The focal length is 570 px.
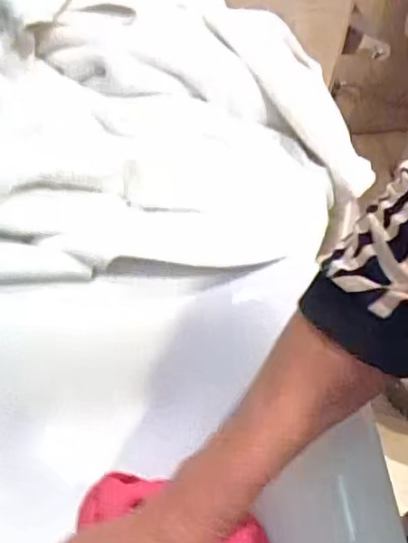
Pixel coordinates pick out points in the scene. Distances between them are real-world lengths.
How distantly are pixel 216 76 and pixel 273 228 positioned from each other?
13.1 centimetres

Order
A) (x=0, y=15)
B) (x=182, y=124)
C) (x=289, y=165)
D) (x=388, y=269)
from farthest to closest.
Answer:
(x=289, y=165) > (x=182, y=124) > (x=0, y=15) > (x=388, y=269)

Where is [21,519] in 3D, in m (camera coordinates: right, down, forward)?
(-0.134, 0.182, 0.417)

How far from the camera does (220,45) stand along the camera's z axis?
46.1 centimetres

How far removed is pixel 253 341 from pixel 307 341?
5.67 inches

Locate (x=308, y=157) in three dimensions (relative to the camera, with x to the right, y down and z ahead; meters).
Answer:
(0.089, -0.099, 0.491)

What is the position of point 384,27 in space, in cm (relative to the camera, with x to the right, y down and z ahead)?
(41.8, -57.1, 133.2)

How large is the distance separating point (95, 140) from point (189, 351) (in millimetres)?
176

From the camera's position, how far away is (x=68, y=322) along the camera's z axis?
1.357 feet

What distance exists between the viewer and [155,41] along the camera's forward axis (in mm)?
425

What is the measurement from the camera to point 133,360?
0.424m

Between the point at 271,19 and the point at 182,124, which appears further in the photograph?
the point at 271,19

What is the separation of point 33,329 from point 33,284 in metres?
0.034

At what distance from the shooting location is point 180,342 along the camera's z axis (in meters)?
0.424

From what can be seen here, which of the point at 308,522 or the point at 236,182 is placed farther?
the point at 236,182

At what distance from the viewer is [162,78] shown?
0.429m

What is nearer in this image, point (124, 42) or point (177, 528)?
point (177, 528)

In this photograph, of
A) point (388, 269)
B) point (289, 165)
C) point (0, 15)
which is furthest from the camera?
point (289, 165)

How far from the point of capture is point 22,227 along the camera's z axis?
1.289 ft

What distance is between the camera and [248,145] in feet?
1.545

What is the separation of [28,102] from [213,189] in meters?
0.155

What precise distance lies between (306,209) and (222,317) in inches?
5.08

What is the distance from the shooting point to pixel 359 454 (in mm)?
402
